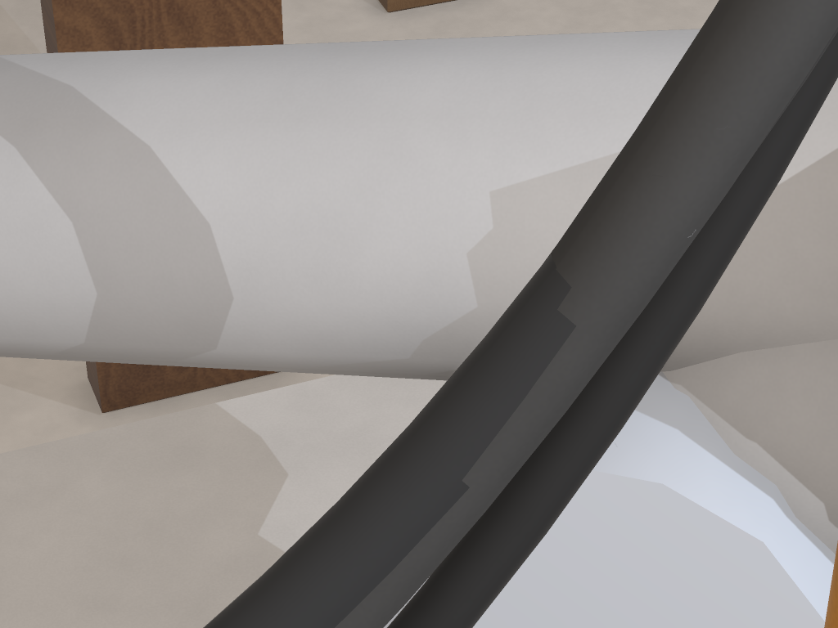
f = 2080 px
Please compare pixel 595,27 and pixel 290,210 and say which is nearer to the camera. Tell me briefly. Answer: Comparing how far pixel 595,27 and pixel 290,210 are from the camera, the nearer is pixel 290,210.
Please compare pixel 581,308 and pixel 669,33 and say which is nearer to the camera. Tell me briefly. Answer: Comparing how far pixel 581,308 and pixel 669,33 are from the camera, the nearer is pixel 581,308.
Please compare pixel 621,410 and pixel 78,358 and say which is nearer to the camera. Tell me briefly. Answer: Comparing how far pixel 621,410 and pixel 78,358 are from the camera, the nearer is pixel 621,410.
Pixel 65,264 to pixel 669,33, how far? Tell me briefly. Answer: Straight-line distance, pixel 65,264 to pixel 669,33: 15.2 centimetres.
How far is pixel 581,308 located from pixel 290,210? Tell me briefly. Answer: As the crow flies, pixel 581,308 to pixel 290,210 is 20.8 centimetres.
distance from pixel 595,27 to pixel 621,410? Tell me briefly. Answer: The distance from pixel 595,27 to pixel 621,410 is 261.3 centimetres.
